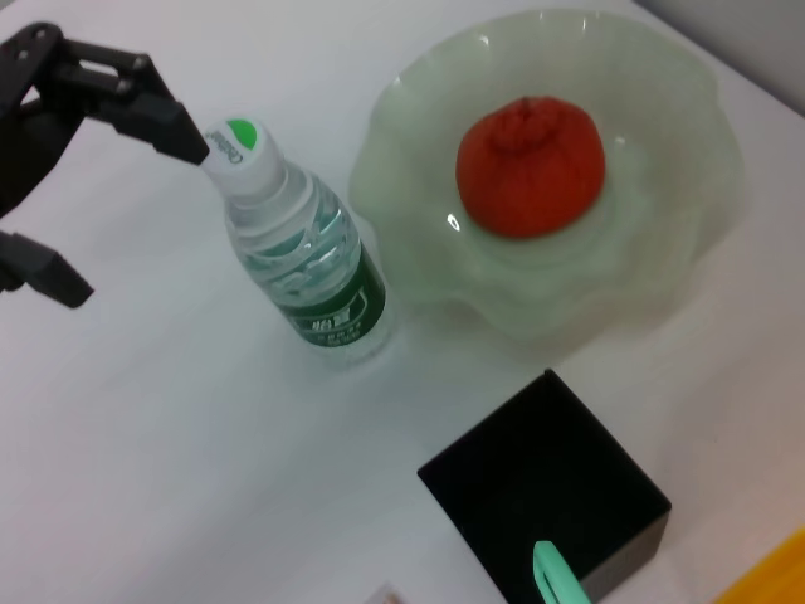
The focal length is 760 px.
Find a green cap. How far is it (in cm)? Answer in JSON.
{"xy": [240, 140], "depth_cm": 32.4}
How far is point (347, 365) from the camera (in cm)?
46.4
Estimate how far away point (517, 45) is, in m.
0.490
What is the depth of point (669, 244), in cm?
40.8
